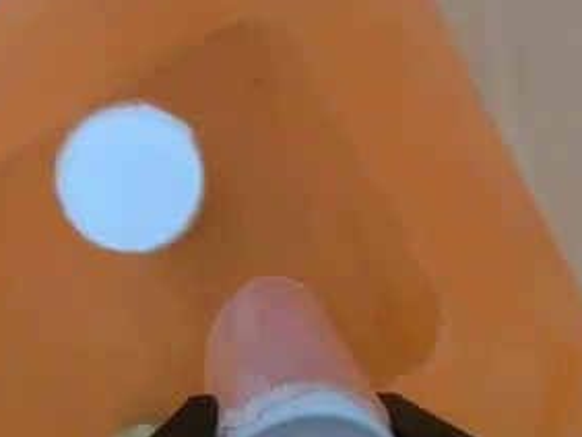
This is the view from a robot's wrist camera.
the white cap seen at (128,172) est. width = 0.027m.
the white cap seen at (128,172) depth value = 0.122m.
